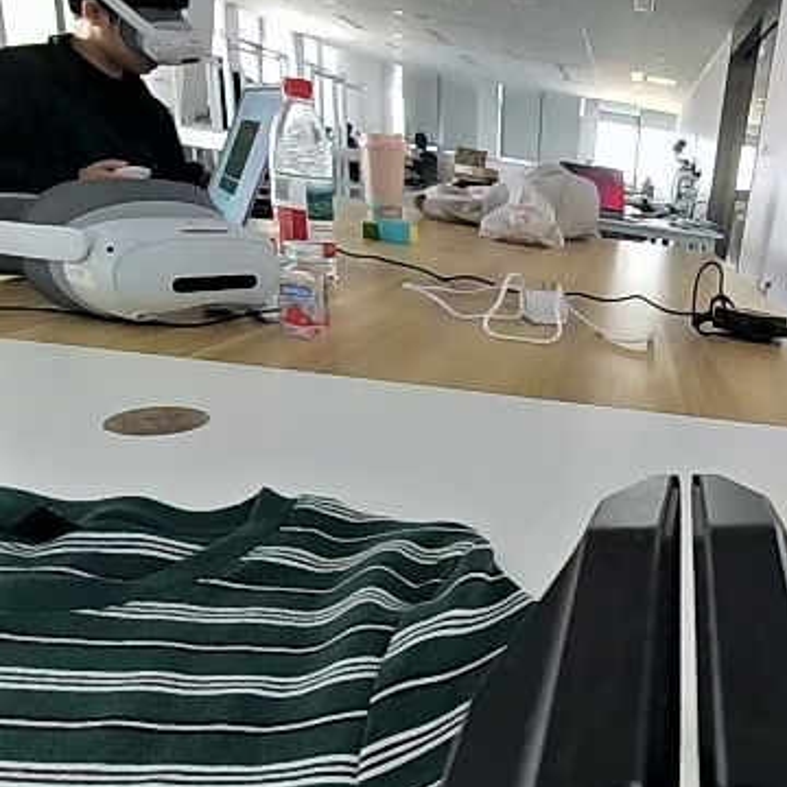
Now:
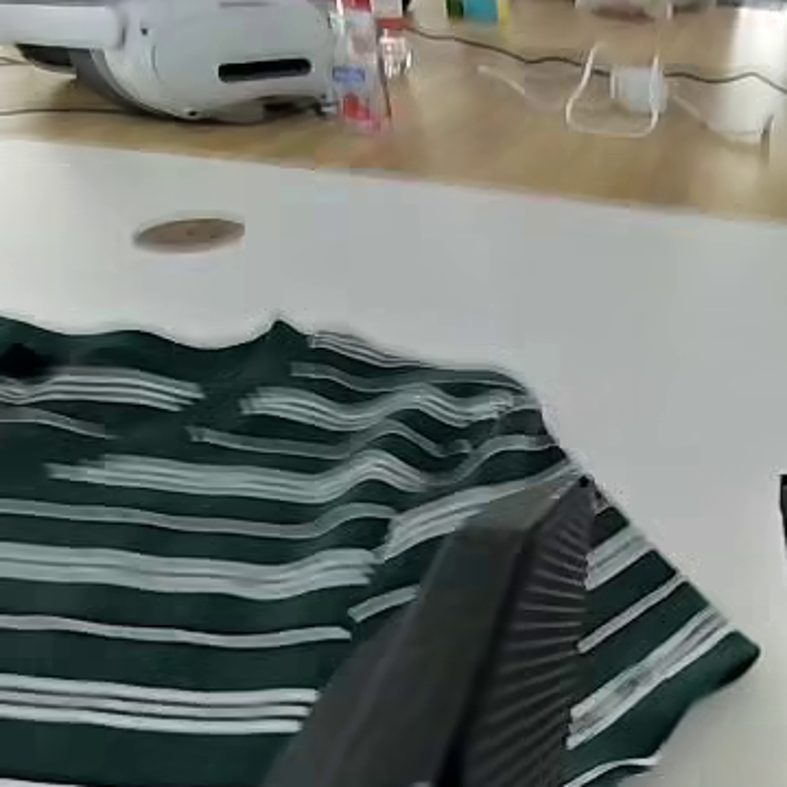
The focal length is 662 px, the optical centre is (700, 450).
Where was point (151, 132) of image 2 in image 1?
[97, 330]
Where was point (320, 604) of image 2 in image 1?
[336, 695]
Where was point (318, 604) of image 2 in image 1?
[334, 695]
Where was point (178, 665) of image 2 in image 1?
[223, 745]
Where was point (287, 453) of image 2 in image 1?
[285, 590]
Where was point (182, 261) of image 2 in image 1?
[153, 442]
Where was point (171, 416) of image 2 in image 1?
[176, 564]
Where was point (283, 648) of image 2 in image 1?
[310, 728]
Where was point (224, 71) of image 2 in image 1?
[177, 283]
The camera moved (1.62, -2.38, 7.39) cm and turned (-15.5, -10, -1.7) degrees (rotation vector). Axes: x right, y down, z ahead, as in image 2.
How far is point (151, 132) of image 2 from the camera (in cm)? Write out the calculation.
Same point in image 1: (97, 330)
Lens distortion: small
With the camera's turn undone = (97, 330) rotated by (15.5, 10, 1.7) degrees = (247, 144)
Parallax in x = 247 - 151 = 96 px
Pixels from centre = 247 - 700 = -453 px
Depth = (focal length · move right - pixels from centre · move ahead) / parallax = (662 · 1.62 - (-453) · 7.39) / 96 = (1072.44 - (-3347.67)) / 96 = 4420.11 / 96 = 46.0 cm
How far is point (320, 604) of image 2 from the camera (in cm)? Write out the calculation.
Same point in image 1: (336, 695)
Lens distortion: small
With the camera's turn undone = (336, 695) rotated by (15.5, 10, 1.7) degrees = (486, 487)
Parallax in x = 486 - 320 = 166 px
Pixels from centre = 486 - 700 = -214 px
Depth = (focal length · move right - pixels from centre · move ahead) / parallax = (662 · 1.62 - (-214) · 7.39) / 166 = (1072.44 - (-1581.46)) / 166 = 2653.9 / 166 = 16.0 cm
